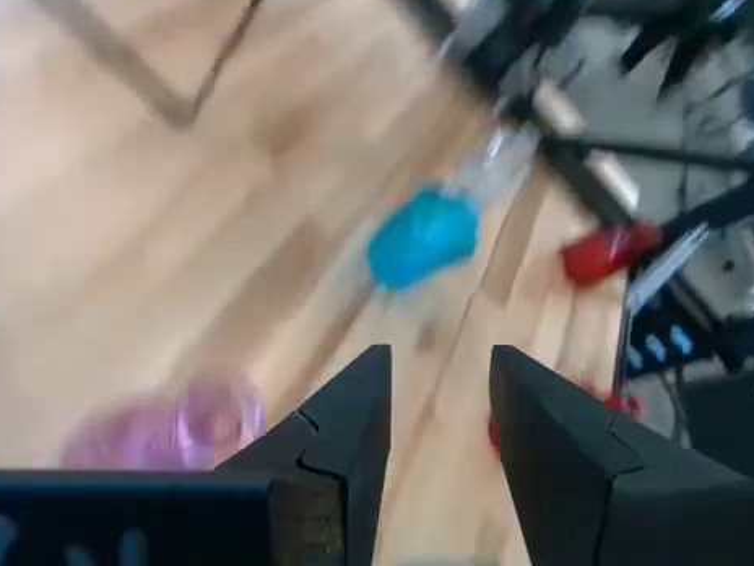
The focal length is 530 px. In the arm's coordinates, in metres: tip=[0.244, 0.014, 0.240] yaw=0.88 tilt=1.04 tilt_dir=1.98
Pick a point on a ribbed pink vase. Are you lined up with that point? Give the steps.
Ribbed pink vase: pixel (195, 420)
Going straight down, the gripper lands at: (136, 503)
Gap right in the image: about -0.015 m, after correcting for the viewing angle (in raw pixels, the point is right of the landing spot)
Gap up in the image: about 0.014 m
Image right, in the arm's axes = (cos(yaw), sin(yaw)) = (cos(0.88), sin(0.88)) = (0.637, 0.771)
Image up, in the arm's axes = (-sin(yaw), cos(yaw)) = (-0.771, 0.637)
Move = gap right * image right + gap up * image up = -0.015 * (0.637, 0.771) + 0.014 * (-0.771, 0.637) = (-0.020, -0.003) m
Goal = tip + move = (0.244, 0.014) + (-0.020, -0.003) = (0.224, 0.011) m
Distance to move = sqrt((-0.020)^2 + (-0.003)^2) = 0.02022 m
Lined up (within 0.02 m)? 0.02022 >= 0.02, so no
